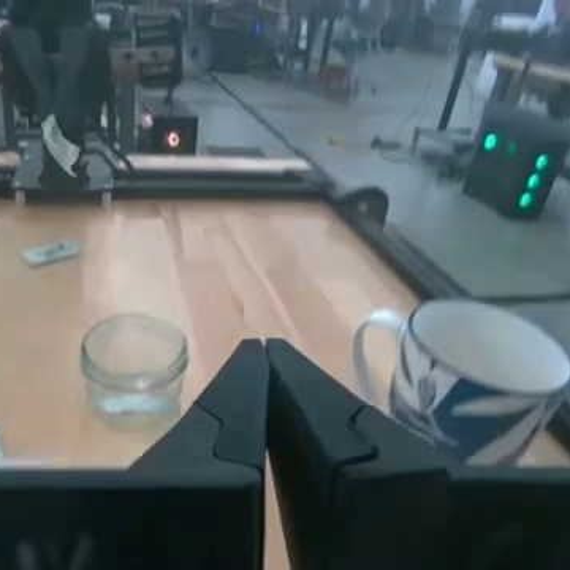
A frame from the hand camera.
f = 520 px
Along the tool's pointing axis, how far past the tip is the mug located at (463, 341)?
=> ~0.179 metres
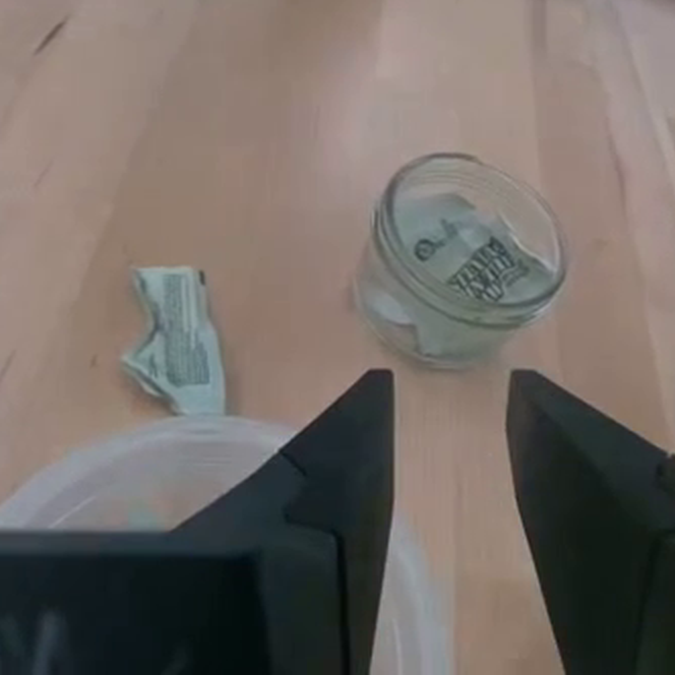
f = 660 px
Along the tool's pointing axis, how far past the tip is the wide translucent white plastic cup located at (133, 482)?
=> ~0.040 metres
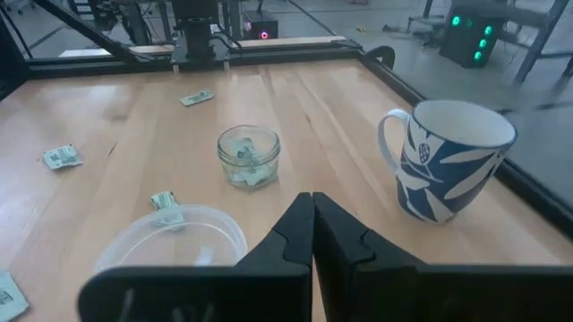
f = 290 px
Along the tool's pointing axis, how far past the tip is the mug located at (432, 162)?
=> ~0.143 metres
